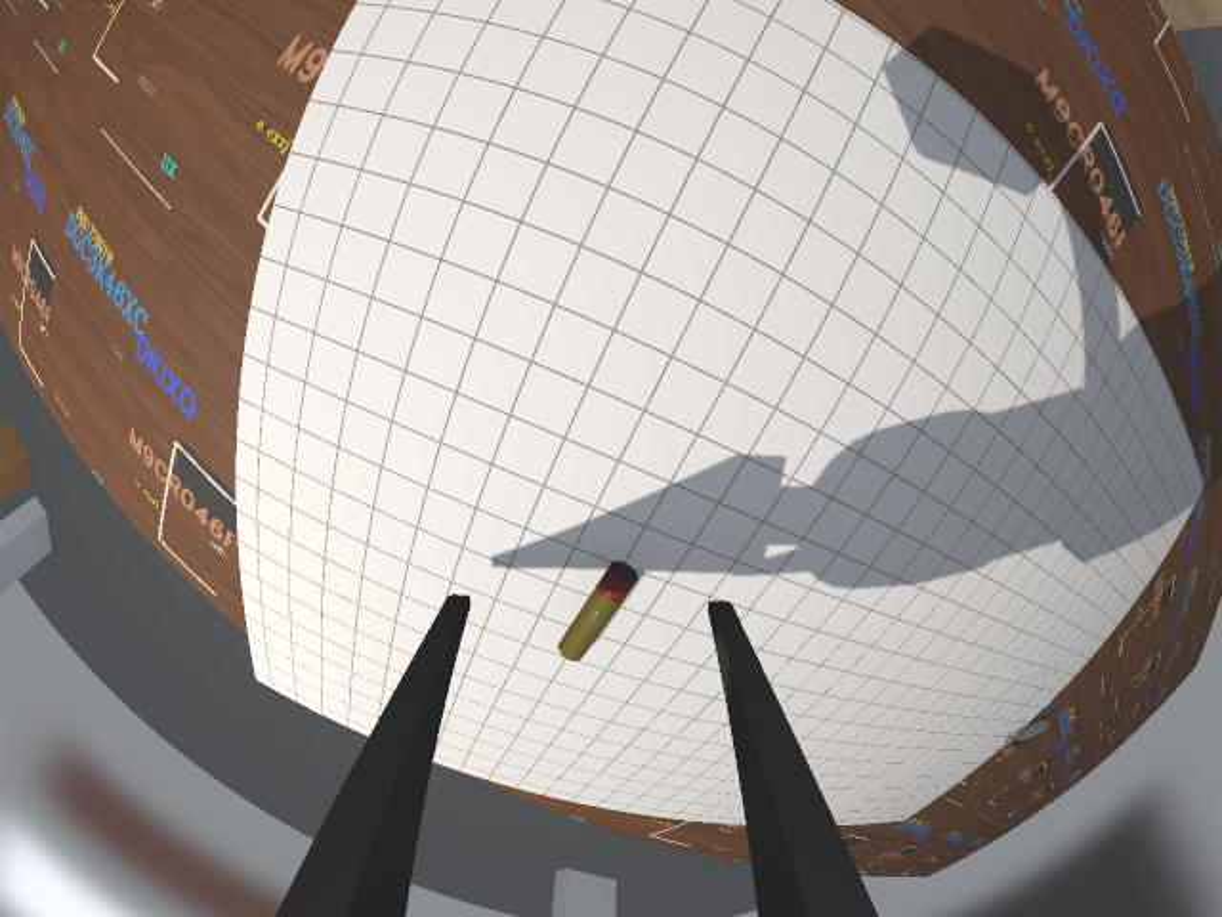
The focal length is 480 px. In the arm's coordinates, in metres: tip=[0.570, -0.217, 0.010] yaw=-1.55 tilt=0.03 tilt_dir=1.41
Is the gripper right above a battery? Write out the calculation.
Battery: at (598, 610)
Where the gripper would land: (591, 573)
Offset right in the image ≈ 0.003 m
Offset up in the image ≈ -0.008 m
Image right, in the arm's axes = (cos(yaw), sin(yaw)) = (cos(-1.55), sin(-1.55)) = (0.021, -1.000)
Image up, in the arm's axes = (-sin(yaw), cos(yaw)) = (1.000, 0.021)
Move = offset right * image right + offset up * image up = 0.003 * (0.021, -1.000) + (-0.008) * (1.000, 0.021) = (-0.008, -0.003) m
Target = tip + move = (0.570, -0.217) + (-0.008, -0.003) = (0.562, -0.220) m
Distance to move = sqrt((-0.008)^2 + (-0.003)^2) = 0.009 m
Lined up (within 0.02 m)? 0.009 < 0.02, so yes
